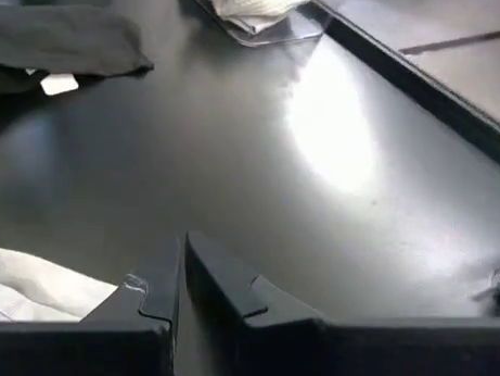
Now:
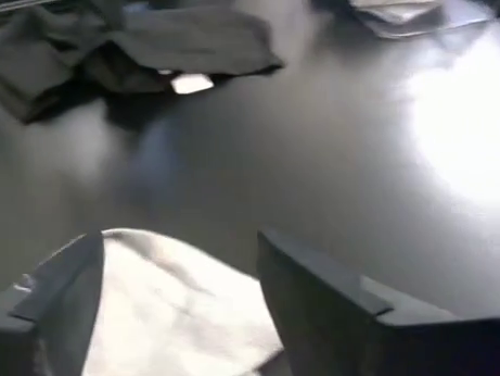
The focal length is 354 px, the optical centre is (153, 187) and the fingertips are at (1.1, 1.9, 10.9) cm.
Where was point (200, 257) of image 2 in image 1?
[53, 270]
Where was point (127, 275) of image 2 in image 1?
out of view
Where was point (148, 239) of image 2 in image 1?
out of view
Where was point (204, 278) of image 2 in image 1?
[55, 293]
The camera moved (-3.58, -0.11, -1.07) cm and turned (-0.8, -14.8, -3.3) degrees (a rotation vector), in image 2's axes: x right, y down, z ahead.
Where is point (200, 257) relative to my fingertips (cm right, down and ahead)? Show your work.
Same point in image 1: (53, 270)
Lens distortion: small
Without the rotation = (53, 270) rotated by (0.8, 14.8, 3.3) degrees = (143, 259)
Disparity in x = 143 - 200 = -57 px
Pixels from centre = 143 - 153 = -10 px
Depth = (focal length * move right - pixels from centre * move ahead) / disparity = (354 * (-3.58) - (-10) * (-1.07)) / (-57) = (-1267.32 - 10.7) / (-57) = -1278.02 / (-57) = 22.4 cm
Right of the camera = (x - centre x) * depth / focal length = (200 - 153) * 22.4 / 354 = 3.0 cm
Down from the camera = (y - centre y) * depth / focal length = (257 - 187) * 22.4 / 354 = 4.4 cm
Offset = (right, down, depth) - fingertips = (3.0, 4.4, 22.4) - (1.1, 1.9, 10.9) = (1.9, 2.5, 11.5) cm
If I closed now, would that point be between the fingertips? no
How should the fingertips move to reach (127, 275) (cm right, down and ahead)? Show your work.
Same point in image 1: out of view, so can't triangulate
Depth by eye ≈ 21.9 cm
Right of the camera = (x - centre x) * depth / focal length = (127 - 153) * 21.9 / 354 = -1.6 cm
Down from the camera = (y - centre y) * depth / focal length = (275 - 187) * 21.9 / 354 = 5.4 cm
Offset = (right, down, depth) - fingertips = (-1.6, 5.4, 21.9) - (1.1, 1.9, 10.9) = (-2.7, 3.5, 11.0) cm
If I closed now, would that point be between the fingertips? no
